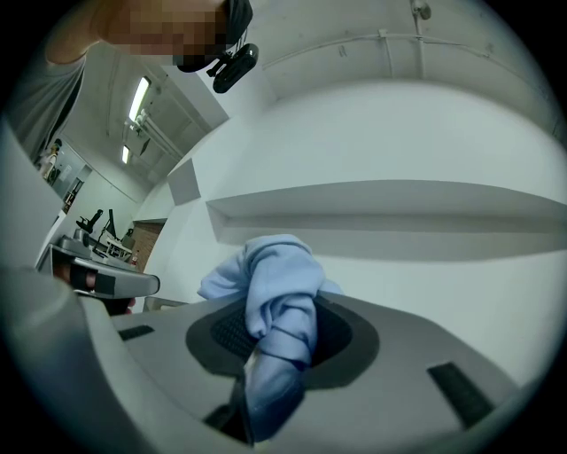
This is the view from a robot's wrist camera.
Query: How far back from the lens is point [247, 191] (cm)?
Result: 46.8 centimetres
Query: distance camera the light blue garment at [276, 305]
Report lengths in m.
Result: 0.083 metres
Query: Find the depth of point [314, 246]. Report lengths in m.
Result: 0.431 metres
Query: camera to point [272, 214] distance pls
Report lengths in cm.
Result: 55.8 centimetres
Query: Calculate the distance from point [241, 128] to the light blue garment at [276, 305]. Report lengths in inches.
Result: 41.1 inches
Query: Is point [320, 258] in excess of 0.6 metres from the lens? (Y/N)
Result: N
